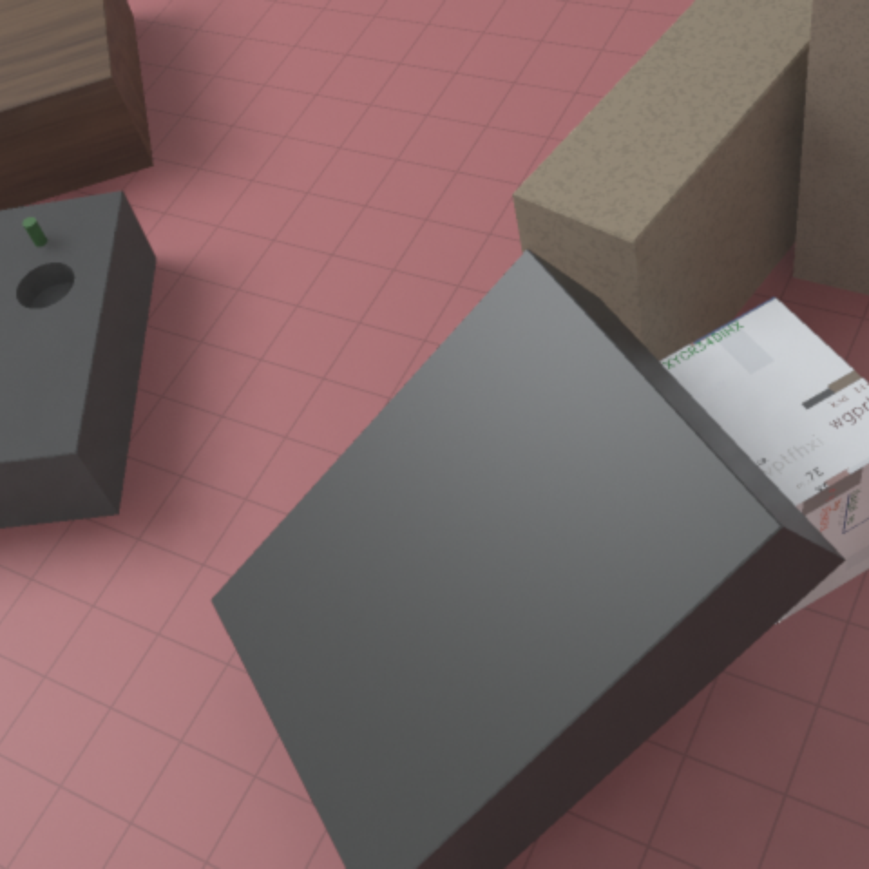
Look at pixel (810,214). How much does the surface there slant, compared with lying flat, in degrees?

90°

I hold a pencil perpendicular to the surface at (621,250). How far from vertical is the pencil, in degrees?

90°

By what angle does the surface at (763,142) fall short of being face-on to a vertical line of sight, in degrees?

90°

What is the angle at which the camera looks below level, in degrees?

53°

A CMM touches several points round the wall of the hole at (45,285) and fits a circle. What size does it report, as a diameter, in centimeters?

2.6 cm

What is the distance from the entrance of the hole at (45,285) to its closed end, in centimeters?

1.2 cm

